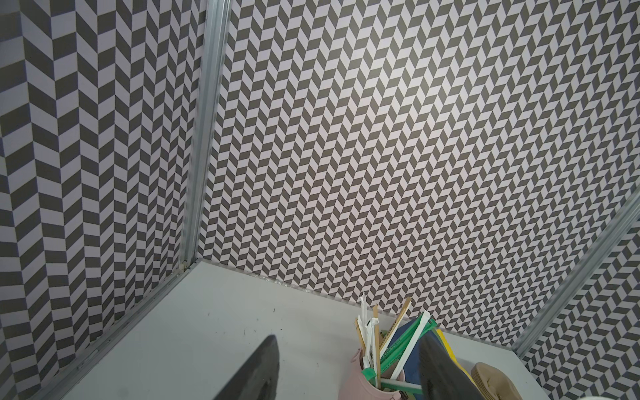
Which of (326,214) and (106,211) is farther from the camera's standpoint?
(326,214)

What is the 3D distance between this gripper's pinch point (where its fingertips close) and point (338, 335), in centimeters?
56.1

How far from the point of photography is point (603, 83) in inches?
21.22

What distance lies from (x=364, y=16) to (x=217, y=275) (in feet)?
2.272

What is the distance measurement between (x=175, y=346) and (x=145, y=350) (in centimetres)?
4.5

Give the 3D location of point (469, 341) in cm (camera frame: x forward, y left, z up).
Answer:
(78.6, -45.5, -41.4)

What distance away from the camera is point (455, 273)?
0.728 meters

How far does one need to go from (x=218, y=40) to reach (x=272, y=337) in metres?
0.589

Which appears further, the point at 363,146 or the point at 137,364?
the point at 363,146

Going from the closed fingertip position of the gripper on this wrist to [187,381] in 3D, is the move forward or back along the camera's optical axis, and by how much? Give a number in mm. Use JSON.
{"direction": "forward", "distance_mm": 294}

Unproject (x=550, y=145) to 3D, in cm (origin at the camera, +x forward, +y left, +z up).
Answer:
(59.9, -56.3, 17.5)

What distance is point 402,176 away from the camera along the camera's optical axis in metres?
0.612

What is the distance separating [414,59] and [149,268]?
75.7cm

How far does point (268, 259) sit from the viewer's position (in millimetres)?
675

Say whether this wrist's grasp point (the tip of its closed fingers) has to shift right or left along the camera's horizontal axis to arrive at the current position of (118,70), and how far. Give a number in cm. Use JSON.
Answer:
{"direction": "left", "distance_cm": 31.0}

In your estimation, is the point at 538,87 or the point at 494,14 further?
the point at 538,87

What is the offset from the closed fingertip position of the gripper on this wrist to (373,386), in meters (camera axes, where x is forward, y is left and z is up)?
(0.308, -0.060, -0.239)

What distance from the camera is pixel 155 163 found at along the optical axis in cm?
43.7

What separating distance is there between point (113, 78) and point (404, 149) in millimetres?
558

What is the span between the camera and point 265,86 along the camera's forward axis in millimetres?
522

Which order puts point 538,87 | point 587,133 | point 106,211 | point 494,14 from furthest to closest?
point 587,133 → point 538,87 → point 494,14 → point 106,211

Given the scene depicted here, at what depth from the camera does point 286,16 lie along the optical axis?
0.473m

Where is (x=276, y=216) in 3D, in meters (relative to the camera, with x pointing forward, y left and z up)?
(0.635, 0.178, -0.006)

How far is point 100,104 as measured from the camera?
0.305 m

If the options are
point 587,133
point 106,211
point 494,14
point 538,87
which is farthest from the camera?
point 587,133

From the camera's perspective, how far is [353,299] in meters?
0.737

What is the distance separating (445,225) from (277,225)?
1.621 ft
